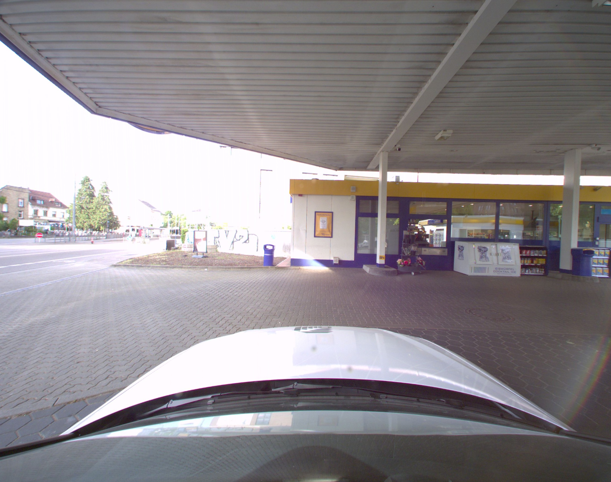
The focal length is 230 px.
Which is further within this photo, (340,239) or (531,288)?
(340,239)

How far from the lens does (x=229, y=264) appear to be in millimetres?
10078

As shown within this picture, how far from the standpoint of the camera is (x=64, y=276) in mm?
8852

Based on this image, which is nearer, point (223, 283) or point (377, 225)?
point (223, 283)

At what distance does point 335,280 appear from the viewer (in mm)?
7204

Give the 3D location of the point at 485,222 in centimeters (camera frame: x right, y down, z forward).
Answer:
(1046, -103, 1360)

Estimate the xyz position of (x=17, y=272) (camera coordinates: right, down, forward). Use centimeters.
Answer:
(-1258, 139, 984)

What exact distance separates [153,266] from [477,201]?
14.0 metres

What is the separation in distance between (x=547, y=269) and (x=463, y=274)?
3362 mm

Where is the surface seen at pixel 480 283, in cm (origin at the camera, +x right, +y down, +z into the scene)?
(531, 134, 710)

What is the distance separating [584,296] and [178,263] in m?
14.3

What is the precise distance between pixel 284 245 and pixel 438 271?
855cm

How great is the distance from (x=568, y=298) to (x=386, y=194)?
19.2ft

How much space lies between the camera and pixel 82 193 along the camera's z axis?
205ft

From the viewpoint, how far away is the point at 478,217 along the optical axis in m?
14.1

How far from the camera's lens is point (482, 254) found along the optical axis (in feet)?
27.0

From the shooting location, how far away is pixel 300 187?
9271 mm

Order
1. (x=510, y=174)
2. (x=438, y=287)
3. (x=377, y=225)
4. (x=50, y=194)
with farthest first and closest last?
1. (x=50, y=194)
2. (x=510, y=174)
3. (x=377, y=225)
4. (x=438, y=287)

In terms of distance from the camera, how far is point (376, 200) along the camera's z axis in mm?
9352

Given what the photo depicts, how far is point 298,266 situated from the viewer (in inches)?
370

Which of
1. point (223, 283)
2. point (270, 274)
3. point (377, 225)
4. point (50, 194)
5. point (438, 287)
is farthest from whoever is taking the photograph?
point (50, 194)

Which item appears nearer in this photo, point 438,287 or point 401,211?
point 438,287

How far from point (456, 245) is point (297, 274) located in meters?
6.35
